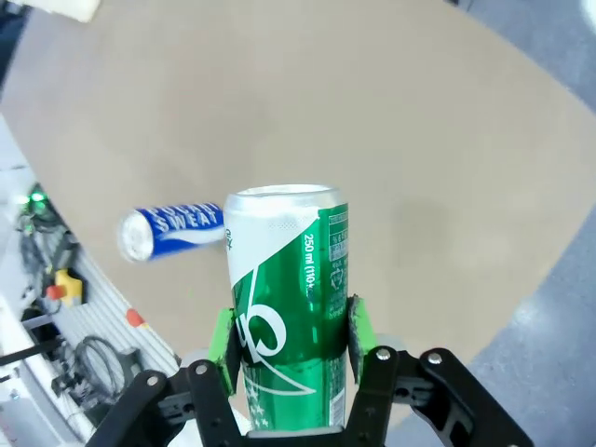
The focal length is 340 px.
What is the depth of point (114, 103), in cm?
46.6
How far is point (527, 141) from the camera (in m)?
0.285
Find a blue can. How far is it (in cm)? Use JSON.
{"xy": [152, 233], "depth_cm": 29.3}
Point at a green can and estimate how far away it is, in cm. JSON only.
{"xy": [286, 230], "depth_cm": 12.0}
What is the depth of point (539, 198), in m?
0.288
